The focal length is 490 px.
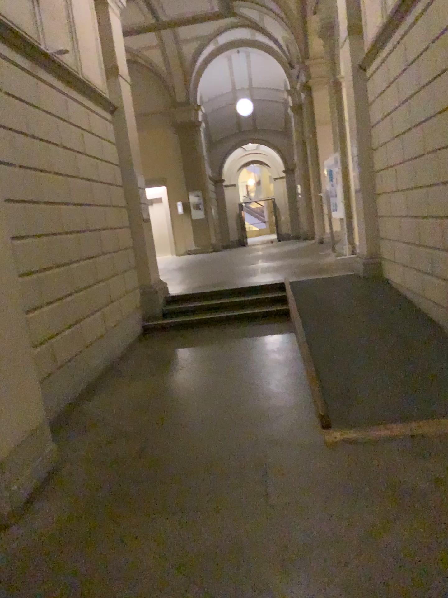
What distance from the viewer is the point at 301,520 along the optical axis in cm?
225

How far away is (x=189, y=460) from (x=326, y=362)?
1612 mm

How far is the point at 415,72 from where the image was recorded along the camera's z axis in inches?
173

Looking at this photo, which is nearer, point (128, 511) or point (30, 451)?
point (128, 511)

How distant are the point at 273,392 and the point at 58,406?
1.70 m

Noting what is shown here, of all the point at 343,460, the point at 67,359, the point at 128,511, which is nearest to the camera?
the point at 128,511

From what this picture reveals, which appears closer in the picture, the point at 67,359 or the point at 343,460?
the point at 343,460

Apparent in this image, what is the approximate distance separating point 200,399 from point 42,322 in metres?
1.41

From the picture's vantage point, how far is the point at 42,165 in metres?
4.19

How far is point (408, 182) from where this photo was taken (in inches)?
191

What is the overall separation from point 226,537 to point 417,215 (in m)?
3.62

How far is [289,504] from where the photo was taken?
7.84 ft

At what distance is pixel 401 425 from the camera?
9.94 feet

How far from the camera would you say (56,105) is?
4645 mm

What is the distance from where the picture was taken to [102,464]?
3.05 m

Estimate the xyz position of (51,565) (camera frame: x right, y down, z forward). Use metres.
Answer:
(-0.76, 1.20, 2.18)

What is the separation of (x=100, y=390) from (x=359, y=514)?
9.36 feet

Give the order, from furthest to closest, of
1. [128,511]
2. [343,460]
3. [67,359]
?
[67,359]
[343,460]
[128,511]

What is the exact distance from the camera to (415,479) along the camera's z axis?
2.48 m

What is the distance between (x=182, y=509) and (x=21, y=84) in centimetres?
345

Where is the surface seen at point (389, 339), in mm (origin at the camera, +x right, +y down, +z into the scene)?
(1482, 411, 4395)

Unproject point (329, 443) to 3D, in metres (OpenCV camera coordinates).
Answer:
(0.63, 0.90, 2.95)
